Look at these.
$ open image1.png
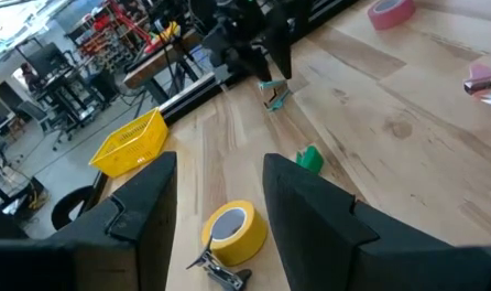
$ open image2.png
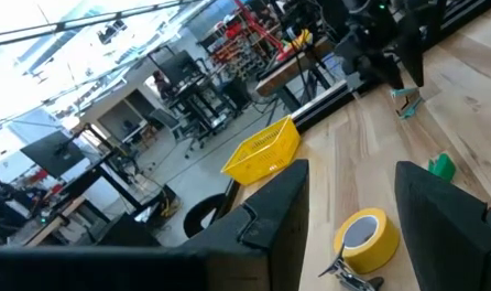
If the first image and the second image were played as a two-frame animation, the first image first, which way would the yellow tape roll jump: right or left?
right

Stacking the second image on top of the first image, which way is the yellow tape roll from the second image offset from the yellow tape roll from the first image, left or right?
right

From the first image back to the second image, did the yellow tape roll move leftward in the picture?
no

